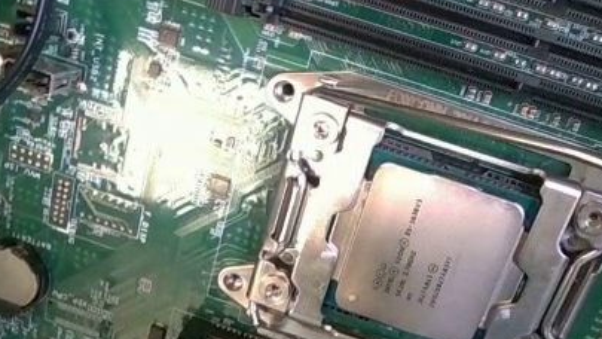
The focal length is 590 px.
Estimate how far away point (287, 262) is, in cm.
15.7
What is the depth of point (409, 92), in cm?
14.1
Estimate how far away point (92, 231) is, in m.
0.17
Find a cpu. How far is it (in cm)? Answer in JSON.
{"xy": [436, 250], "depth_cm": 14.6}
